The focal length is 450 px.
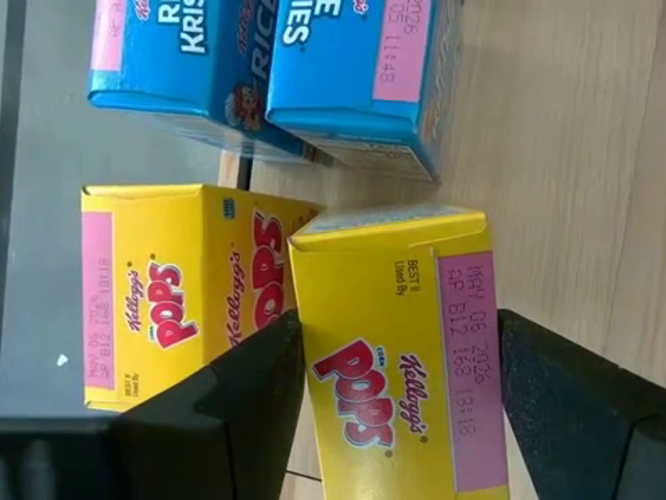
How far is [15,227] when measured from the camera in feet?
5.057

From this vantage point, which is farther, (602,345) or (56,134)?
(56,134)

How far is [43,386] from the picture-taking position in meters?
1.537

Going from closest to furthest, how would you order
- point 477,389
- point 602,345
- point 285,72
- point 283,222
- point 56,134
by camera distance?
point 477,389
point 285,72
point 283,222
point 602,345
point 56,134

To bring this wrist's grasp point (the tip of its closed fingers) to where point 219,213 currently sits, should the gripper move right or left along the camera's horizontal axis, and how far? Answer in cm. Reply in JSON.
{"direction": "left", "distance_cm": 5.1}

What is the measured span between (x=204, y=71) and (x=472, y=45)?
149 millimetres

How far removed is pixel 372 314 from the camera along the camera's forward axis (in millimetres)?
92

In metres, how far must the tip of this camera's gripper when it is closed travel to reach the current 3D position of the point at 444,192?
0.133

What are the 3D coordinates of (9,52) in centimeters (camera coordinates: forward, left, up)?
(152.0, 104.0, 63.7)

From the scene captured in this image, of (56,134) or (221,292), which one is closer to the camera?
(221,292)

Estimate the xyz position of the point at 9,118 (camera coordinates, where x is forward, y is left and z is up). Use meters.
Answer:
(1.532, 1.050, 0.426)

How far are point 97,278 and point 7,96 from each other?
1.777m

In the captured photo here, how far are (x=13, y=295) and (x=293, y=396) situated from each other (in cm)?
180.9

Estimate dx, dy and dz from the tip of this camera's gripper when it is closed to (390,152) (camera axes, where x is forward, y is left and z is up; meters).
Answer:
(0.032, 0.000, 0.051)

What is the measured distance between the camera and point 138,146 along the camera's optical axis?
1.378 m

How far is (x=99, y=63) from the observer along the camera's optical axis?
0.449 feet

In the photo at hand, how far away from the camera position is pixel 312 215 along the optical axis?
0.200 m

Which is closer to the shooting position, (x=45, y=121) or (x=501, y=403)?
(x=501, y=403)

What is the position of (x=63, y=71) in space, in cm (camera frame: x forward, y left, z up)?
(145.6, 83.6, 55.5)

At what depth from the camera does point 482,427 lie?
93 millimetres

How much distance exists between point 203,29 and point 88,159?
1.510m

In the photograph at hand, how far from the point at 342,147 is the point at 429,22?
5.3cm

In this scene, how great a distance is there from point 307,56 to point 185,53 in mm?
36

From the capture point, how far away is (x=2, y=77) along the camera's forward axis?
1.533m

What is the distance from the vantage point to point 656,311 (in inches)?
9.34

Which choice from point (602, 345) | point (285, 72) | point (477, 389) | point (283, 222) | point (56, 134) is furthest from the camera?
point (56, 134)

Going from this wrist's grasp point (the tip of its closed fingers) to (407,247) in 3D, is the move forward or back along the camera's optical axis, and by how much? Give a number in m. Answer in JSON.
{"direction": "back", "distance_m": 0.019}
